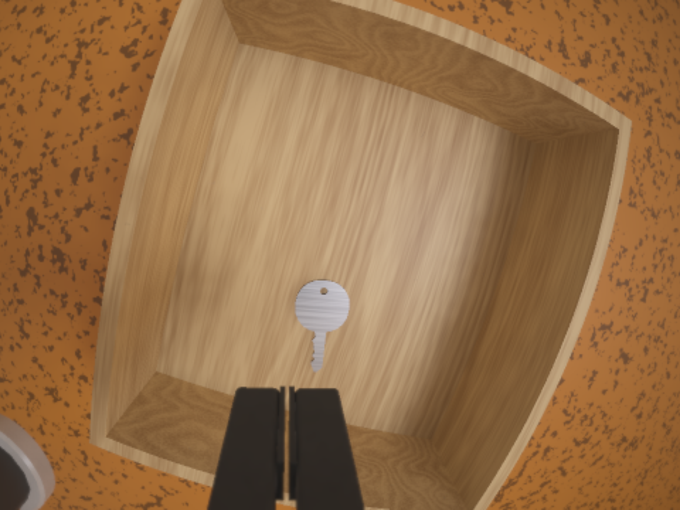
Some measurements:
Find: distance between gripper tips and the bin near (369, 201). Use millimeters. about 115 millimeters
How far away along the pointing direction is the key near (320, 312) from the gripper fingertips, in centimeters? about 8.7 centimeters
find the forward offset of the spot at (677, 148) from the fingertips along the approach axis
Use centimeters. about 8.9 centimeters
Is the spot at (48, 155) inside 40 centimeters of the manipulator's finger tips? yes
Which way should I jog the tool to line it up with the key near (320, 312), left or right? right
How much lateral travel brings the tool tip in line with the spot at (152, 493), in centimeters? left: 9.7 centimeters
